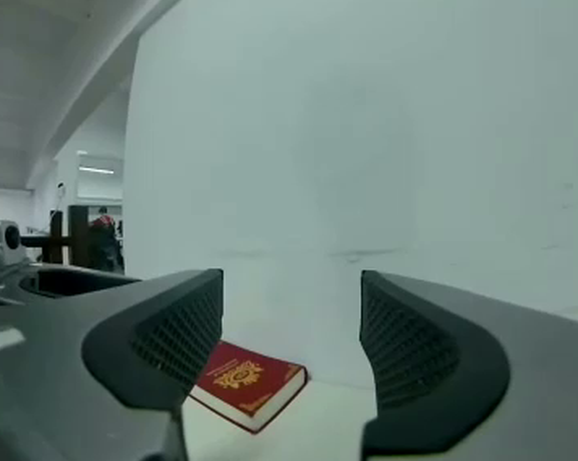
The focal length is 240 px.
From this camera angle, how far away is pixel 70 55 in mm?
1821

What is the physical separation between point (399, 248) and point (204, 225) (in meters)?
0.484

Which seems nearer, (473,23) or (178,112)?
(473,23)

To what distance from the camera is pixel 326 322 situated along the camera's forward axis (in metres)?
0.500

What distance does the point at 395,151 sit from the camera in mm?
389

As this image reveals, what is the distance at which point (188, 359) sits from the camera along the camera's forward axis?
0.082m

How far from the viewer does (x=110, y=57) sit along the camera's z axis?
1.010m

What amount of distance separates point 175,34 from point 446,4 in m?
0.949

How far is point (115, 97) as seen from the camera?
129.11 inches

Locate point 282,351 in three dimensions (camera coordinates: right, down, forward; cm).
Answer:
(-1.4, 27.7, 56.3)

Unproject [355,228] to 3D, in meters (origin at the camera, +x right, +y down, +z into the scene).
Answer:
(0.121, 0.000, 0.447)

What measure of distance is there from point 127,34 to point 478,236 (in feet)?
5.321

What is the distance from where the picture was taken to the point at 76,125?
6.045 ft

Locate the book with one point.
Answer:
(248, 382)

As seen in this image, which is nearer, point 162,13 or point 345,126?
point 345,126

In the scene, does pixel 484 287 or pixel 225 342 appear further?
pixel 225 342

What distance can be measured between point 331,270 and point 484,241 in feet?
0.895

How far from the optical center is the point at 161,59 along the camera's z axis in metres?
0.757
